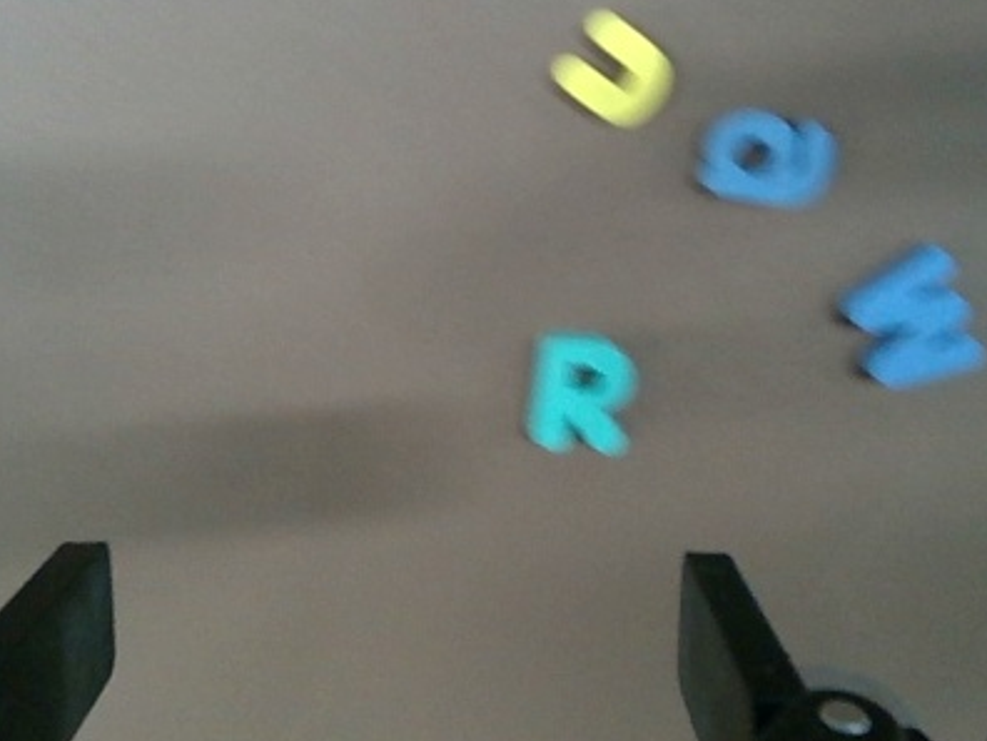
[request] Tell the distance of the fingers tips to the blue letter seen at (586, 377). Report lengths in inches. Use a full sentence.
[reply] The gap from the gripper tips to the blue letter seen at (586, 377) is around 5.1 inches.
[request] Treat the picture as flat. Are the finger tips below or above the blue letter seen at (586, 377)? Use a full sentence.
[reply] In the picture, the finger tips are below the blue letter seen at (586, 377).
